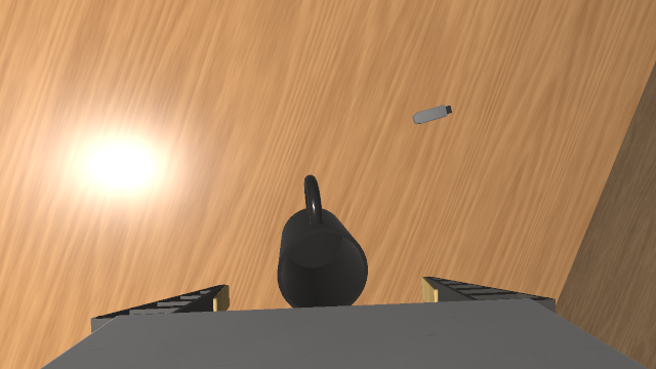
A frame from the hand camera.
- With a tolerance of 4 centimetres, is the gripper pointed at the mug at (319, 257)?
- Yes
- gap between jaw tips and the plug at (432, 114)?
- About 21.7 centimetres
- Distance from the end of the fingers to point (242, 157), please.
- About 16.5 centimetres
